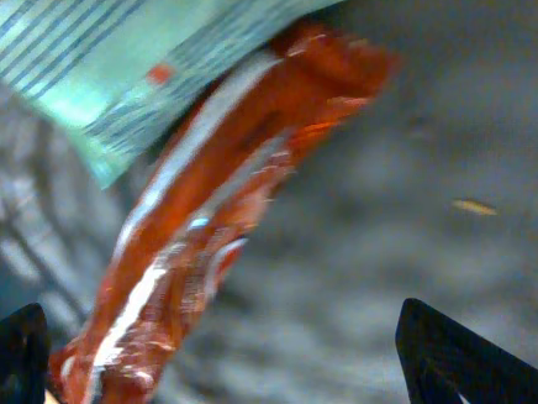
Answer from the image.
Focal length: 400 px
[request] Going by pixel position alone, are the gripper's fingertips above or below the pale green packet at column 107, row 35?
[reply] Below.
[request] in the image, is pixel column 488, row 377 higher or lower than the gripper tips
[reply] Lower.
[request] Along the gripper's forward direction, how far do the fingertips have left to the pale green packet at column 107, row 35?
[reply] Roughly 1.7 inches.
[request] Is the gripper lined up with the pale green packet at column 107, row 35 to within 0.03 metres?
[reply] No.
